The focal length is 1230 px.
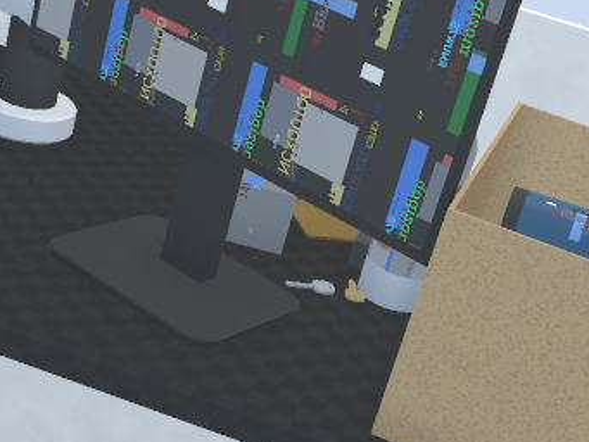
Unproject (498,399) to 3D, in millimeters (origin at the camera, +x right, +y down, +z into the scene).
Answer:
(170, 149, 1028)

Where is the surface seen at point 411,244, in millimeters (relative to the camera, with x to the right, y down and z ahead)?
(101, 20, 1060)

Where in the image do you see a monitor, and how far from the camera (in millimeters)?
[273, 28], 1105 millimeters

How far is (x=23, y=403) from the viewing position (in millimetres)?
2003

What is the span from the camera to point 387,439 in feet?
3.517

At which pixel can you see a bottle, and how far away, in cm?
(586, 233), 118.9 cm

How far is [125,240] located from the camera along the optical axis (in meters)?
1.267

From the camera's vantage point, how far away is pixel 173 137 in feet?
5.257

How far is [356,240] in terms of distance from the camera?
1.372 metres

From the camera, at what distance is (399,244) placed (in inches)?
42.04

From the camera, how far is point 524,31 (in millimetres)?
1630

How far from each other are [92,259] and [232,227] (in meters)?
0.193

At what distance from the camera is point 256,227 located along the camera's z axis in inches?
53.03
